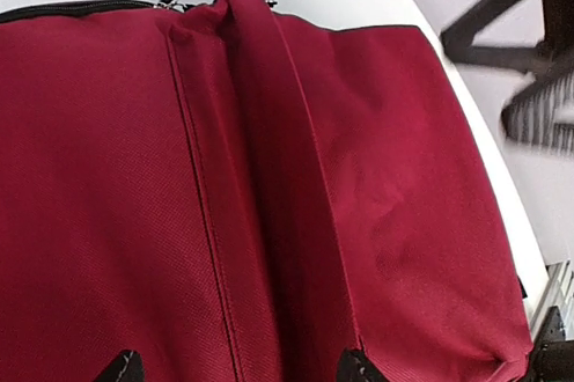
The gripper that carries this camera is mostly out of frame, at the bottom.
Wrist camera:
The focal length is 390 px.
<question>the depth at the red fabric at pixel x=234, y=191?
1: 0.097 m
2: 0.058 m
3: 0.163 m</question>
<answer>3</answer>
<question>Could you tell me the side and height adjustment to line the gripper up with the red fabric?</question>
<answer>Left 0.005 m, then up 0.008 m.</answer>
